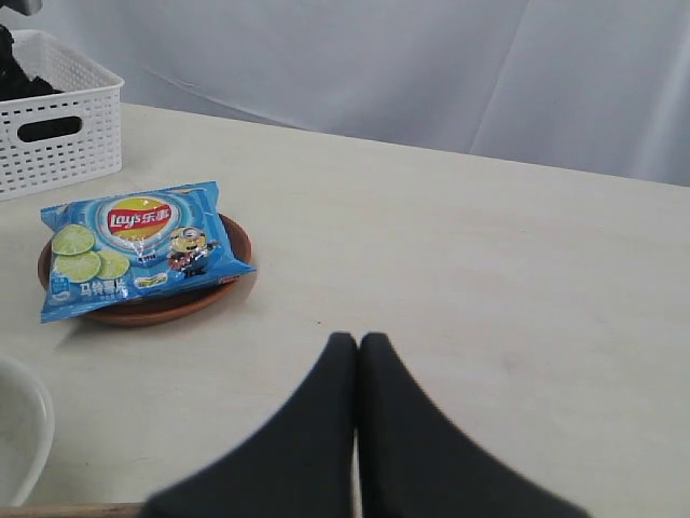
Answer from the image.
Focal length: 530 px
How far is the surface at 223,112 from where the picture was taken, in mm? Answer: around 977 mm
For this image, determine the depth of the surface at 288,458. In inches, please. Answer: around 2.7 in
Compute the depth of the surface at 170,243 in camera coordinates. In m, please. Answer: around 0.375 m
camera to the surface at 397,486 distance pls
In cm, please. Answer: around 6.2 cm
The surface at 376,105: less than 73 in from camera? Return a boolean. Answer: true
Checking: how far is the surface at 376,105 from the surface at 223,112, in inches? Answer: around 11.3 in
